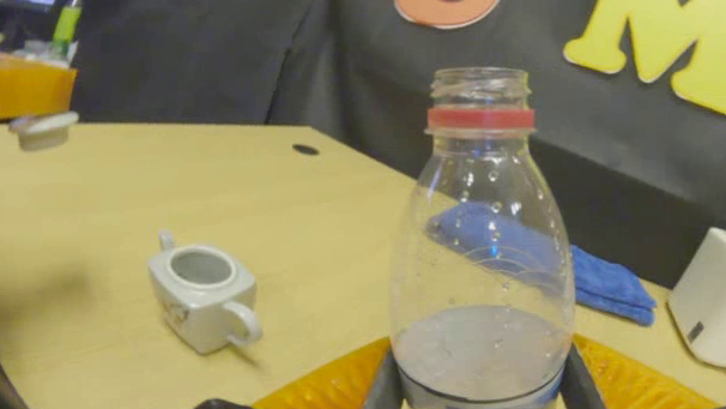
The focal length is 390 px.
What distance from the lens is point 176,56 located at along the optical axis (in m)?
0.871

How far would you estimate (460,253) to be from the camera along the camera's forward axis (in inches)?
3.75

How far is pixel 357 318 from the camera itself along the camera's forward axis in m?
0.357

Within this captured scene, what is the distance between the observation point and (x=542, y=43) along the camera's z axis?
0.613 meters

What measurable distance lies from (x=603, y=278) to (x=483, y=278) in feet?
1.644

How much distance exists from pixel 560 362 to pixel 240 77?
1.154 meters

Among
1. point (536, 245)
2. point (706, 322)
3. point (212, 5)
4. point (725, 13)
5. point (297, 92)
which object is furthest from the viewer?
point (297, 92)

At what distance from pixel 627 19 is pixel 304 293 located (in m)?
0.725

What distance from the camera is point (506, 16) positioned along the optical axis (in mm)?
660

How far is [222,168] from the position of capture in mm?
638

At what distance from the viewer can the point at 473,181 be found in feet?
0.317

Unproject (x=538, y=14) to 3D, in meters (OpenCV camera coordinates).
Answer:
(0.325, -0.431, 0.613)

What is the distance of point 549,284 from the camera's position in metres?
0.094

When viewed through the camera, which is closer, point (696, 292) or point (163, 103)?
point (696, 292)

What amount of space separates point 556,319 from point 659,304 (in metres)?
0.564

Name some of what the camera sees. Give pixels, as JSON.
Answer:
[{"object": "table", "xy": [77, 206]}, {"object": "water bottle", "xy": [481, 254]}, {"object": "teapot lid", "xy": [43, 128]}]

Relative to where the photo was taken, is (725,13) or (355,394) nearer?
(355,394)

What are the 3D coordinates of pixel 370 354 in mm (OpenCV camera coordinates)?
(-1, 60, 128)
